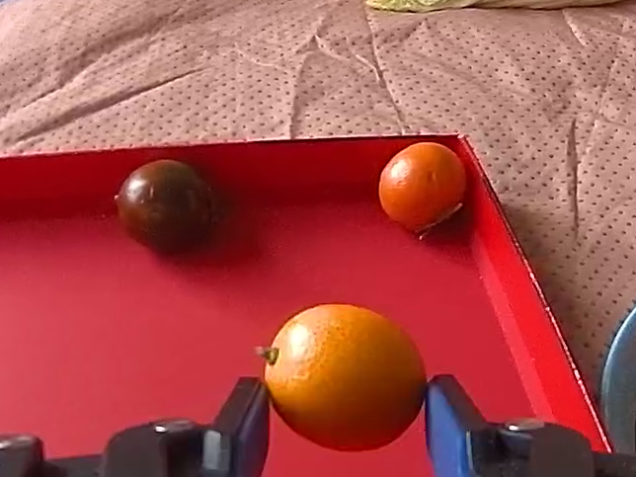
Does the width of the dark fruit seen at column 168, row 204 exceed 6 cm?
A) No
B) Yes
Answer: A
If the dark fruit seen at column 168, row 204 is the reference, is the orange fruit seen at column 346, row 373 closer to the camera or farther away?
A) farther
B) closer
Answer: B
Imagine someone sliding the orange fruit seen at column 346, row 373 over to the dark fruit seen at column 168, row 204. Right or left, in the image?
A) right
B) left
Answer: B
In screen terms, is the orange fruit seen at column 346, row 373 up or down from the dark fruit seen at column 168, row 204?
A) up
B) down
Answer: B
